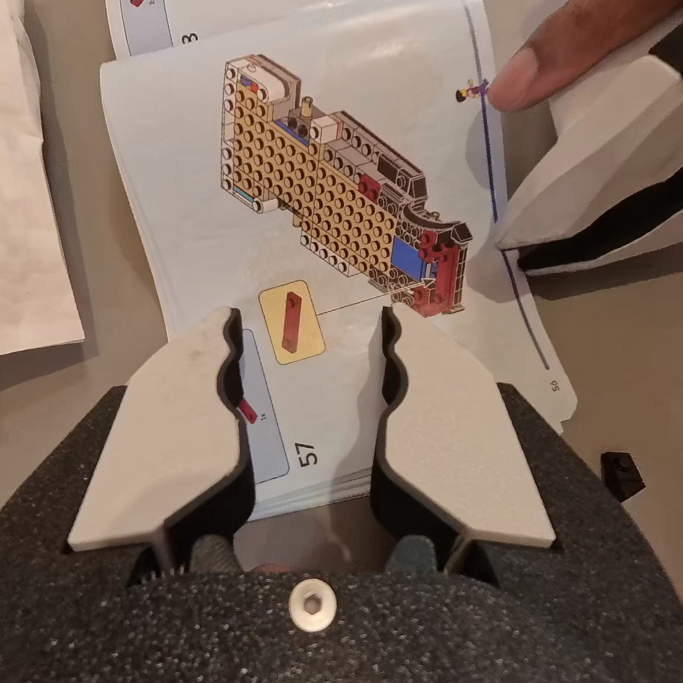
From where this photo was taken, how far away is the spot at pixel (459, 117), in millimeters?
Somewhere near 138 mm.

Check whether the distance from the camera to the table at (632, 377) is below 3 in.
No

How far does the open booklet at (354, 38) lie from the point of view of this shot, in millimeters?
129 mm, roughly.

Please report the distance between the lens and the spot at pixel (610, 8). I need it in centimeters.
It's about 9.9 cm away.

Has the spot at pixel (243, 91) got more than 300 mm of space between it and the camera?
No

